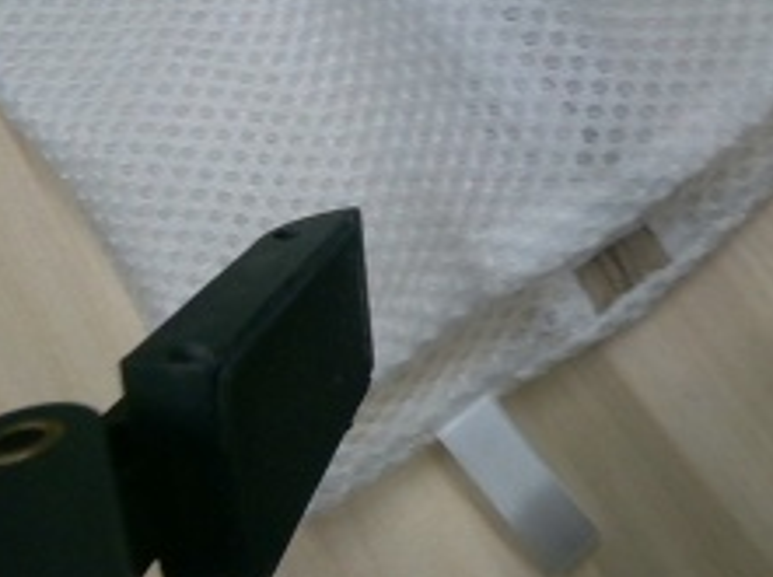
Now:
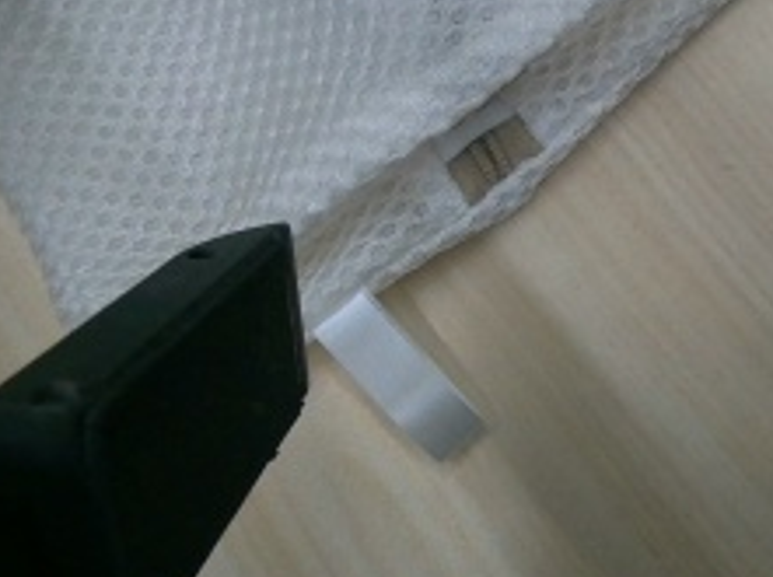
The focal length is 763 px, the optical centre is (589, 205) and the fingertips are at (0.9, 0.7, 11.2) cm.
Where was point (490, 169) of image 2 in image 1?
[618, 279]
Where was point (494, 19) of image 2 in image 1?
[650, 141]
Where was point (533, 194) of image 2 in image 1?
[656, 305]
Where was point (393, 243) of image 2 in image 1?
[522, 349]
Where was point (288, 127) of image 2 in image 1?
[429, 229]
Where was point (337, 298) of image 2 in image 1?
[463, 402]
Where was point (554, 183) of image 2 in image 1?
[676, 295]
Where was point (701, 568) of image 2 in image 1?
out of view
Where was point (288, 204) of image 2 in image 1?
[430, 307]
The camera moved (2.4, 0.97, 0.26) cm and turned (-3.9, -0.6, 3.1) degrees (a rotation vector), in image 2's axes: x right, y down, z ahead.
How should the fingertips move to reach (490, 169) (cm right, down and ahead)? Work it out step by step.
In image 1: (618, 279)
Lens distortion: small
With the camera's turn undone = (618, 279) rotated by (3.9, 0.6, -3.1) degrees = (628, 225)
Parallax in x = 628 - 490 = 138 px
Pixels from centre = 628 - 589 = 39 px
Depth = (focal length * move right - pixels from centre * move ahead) / parallax = (763 * 2.4 - 39 * 0.26) / 138 = (1831.2 - 10.14) / 138 = 1821.06 / 138 = 13.2 cm
Right of the camera = (x - centre x) * depth / focal length = (490 - 589) * 13.2 / 763 = -1.7 cm
Down from the camera = (y - centre y) * depth / focal length = (169 - 205) * 13.2 / 763 = -0.6 cm
Offset = (right, down, depth) - fingertips = (-1.7, -0.6, 13.2) - (0.9, 0.7, 11.2) = (-2.6, -1.3, 2.0) cm
Between the fingers? no
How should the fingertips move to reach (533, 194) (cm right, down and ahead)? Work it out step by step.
In image 1: (656, 305)
Lens distortion: small
With the camera's turn undone = (656, 305) rotated by (3.9, 0.6, -3.1) degrees = (667, 249)
Parallax in x = 667 - 533 = 134 px
Pixels from centre = 667 - 589 = 78 px
Depth = (focal length * move right - pixels from centre * move ahead) / parallax = (763 * 2.4 - 78 * 0.26) / 134 = (1831.2 - 20.28) / 134 = 1810.92 / 134 = 13.5 cm
Right of the camera = (x - centre x) * depth / focal length = (533 - 589) * 13.5 / 763 = -1.0 cm
Down from the camera = (y - centre y) * depth / focal length = (194 - 205) * 13.5 / 763 = -0.2 cm
Offset = (right, down, depth) - fingertips = (-1.0, -0.2, 13.5) - (0.9, 0.7, 11.2) = (-1.9, -0.9, 2.3) cm
Between the fingers? no
